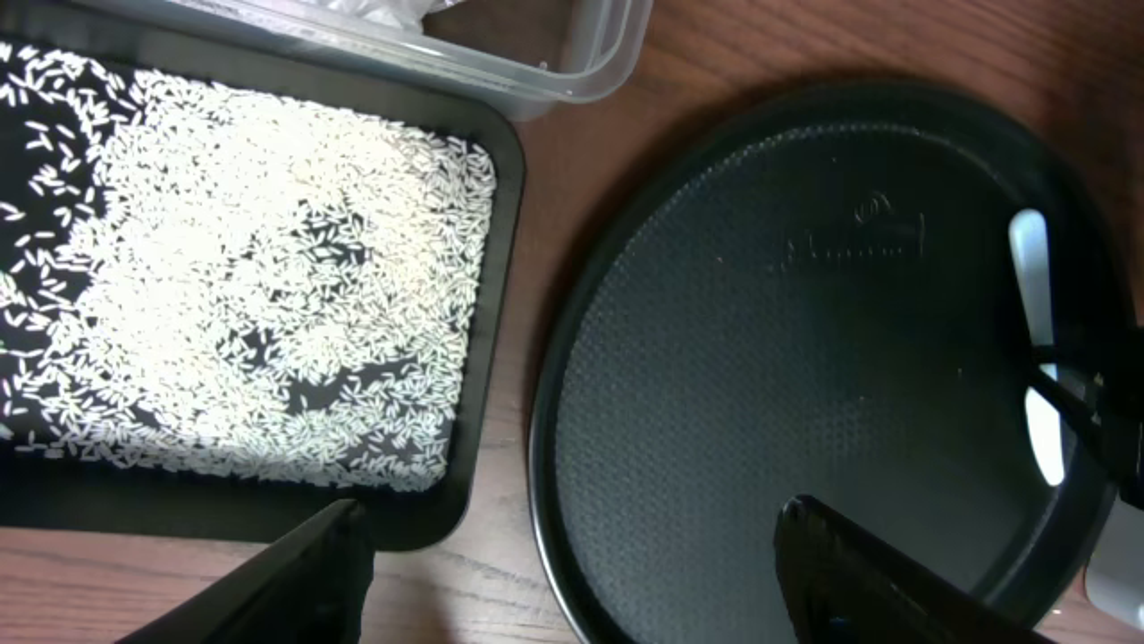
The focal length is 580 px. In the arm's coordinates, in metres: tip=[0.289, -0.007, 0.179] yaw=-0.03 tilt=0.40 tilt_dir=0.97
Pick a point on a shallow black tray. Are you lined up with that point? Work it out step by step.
Shallow black tray: at (492, 322)
Spot straight below the gripper: (490, 347)
Gap right in the picture ≈ 0.001 m
Gap up in the picture ≈ 0.012 m
Picture right, in the arm's axes = (cos(yaw), sin(yaw)) = (cos(-0.03), sin(-0.03)) = (1.000, -0.030)
Picture up, in the arm's axes = (-sin(yaw), cos(yaw)) = (0.030, 1.000)
Move = gap right × picture right + gap up × picture up = 0.001 × (1.000, -0.030) + 0.012 × (0.030, 1.000) = (0.001, 0.012) m
Goal = tip + move = (0.289, -0.007) + (0.001, 0.012) = (0.290, 0.005) m
Length of the move = √(0.001² + 0.012²) = 0.012 m
Lined up (within 0.02 m)? 0.012 < 0.02, so yes
